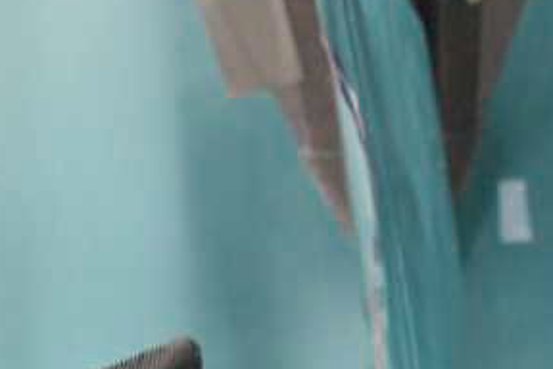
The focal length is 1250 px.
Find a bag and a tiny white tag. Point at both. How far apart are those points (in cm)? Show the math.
Bag: at (392, 198), depth: about 22.4 cm
Tiny white tag: at (515, 208), depth: about 37.0 cm
Offset in the image plane: about 3.6 cm
Depth offset = 37.0 - 22.4 = 14.6 cm
Total distance = sqrt(offset in the image plane^2 + depth offset^2) = sqrt(3.6^2 + 14.6^2) = 15.0 cm
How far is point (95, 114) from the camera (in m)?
0.362
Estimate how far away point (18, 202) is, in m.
0.360
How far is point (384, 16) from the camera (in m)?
0.231
